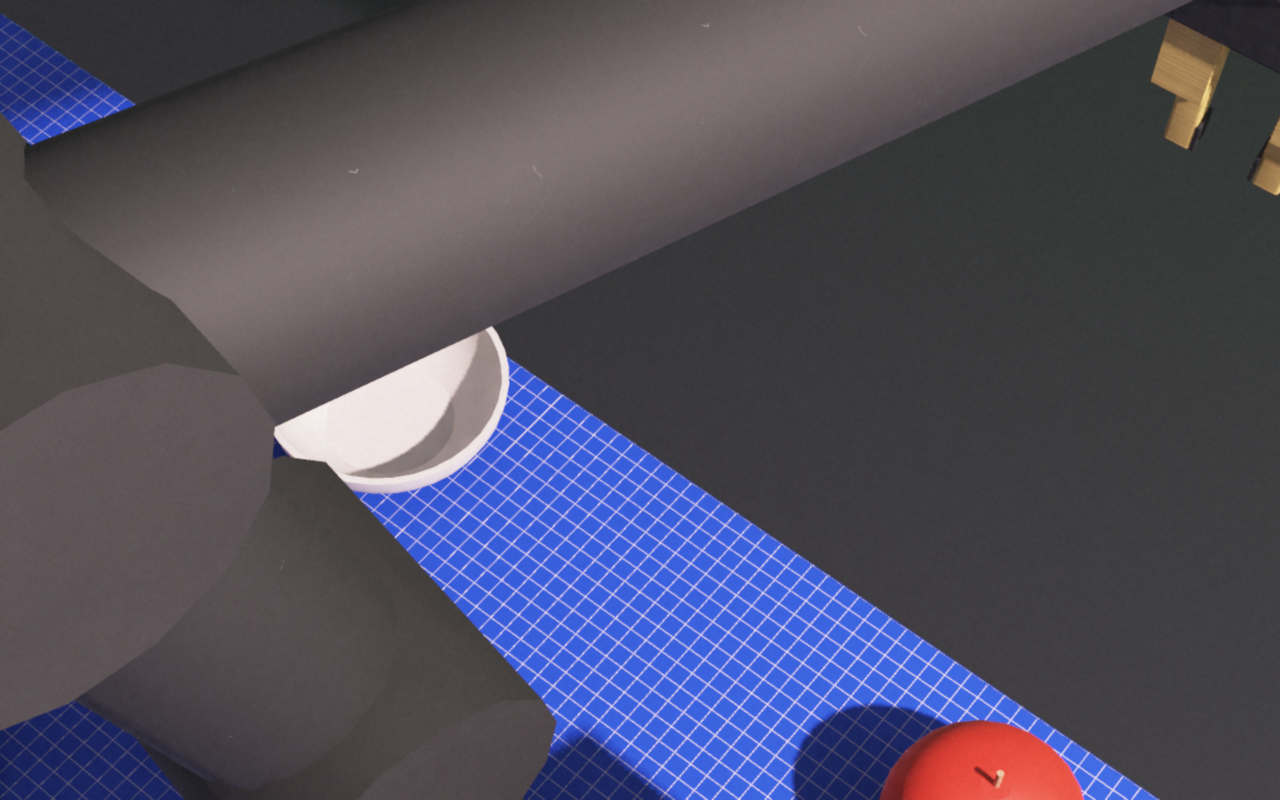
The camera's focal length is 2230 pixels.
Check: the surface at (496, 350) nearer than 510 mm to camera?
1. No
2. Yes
1. No
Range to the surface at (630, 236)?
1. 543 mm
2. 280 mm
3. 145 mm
1. 543 mm
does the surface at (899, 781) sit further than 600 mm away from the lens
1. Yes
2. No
1. Yes
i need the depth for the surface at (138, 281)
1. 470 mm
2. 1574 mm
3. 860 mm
1. 470 mm
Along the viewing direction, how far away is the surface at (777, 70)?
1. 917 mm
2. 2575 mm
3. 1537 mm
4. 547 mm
4. 547 mm
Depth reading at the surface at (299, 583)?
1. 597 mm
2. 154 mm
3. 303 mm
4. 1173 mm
1. 597 mm
